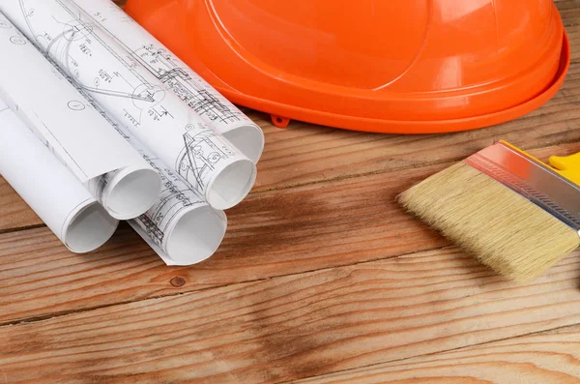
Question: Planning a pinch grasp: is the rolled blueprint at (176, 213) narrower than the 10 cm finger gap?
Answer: yes

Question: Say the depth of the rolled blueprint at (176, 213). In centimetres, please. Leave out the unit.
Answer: 62.2

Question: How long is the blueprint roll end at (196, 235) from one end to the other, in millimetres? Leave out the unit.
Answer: 41

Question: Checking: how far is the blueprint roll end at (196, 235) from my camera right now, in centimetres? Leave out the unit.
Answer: 64.2

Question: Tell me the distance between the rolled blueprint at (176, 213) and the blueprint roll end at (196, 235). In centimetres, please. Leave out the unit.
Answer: 2.6

